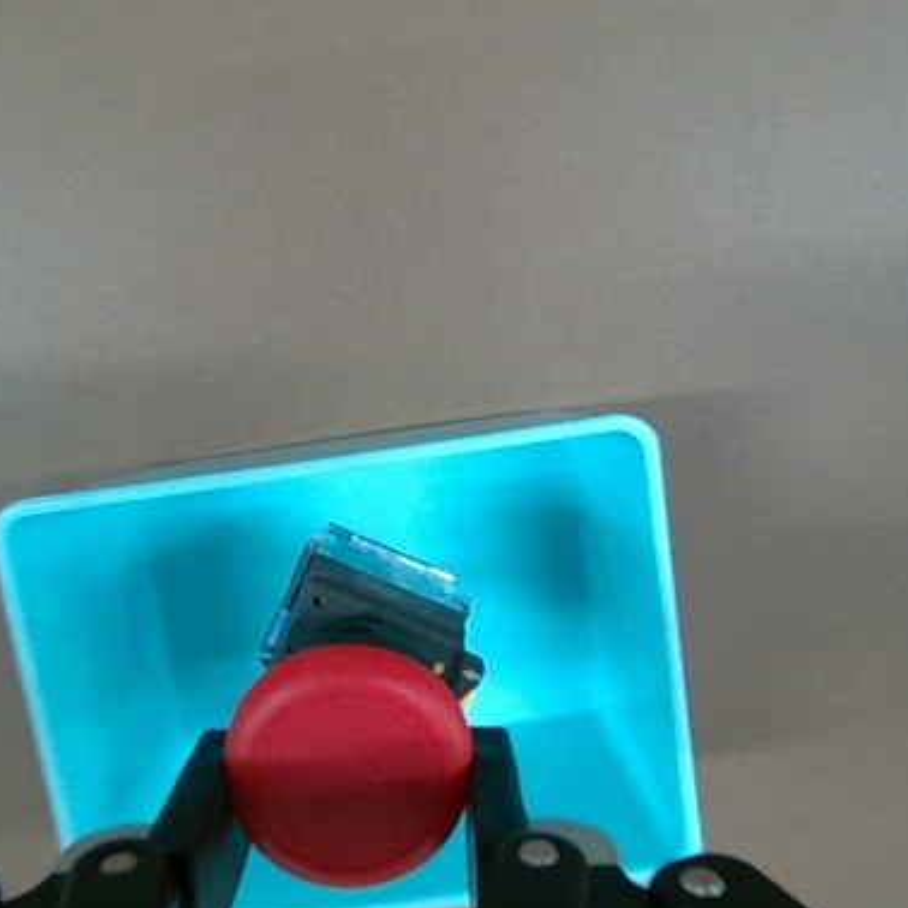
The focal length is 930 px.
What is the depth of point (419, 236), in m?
0.258
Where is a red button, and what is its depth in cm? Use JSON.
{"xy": [349, 757], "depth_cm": 14.6}
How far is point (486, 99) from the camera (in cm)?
25.1
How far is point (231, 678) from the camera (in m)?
0.283
